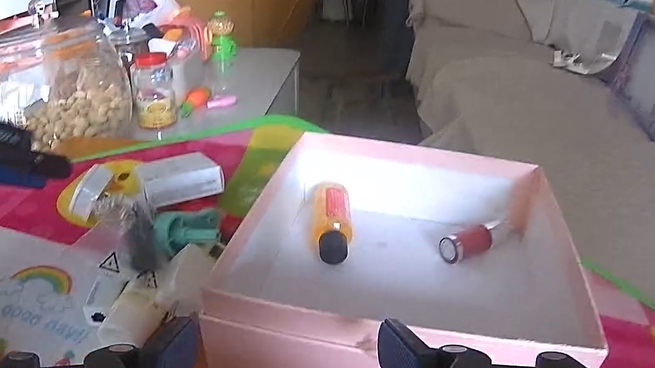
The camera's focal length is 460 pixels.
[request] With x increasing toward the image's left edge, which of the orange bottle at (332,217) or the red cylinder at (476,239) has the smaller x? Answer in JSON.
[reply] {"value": "the red cylinder"}
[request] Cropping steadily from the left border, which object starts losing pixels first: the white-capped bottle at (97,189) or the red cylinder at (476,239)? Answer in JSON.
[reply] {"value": "the white-capped bottle"}
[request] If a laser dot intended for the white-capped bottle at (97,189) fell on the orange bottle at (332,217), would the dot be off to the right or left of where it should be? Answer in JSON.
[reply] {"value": "right"}
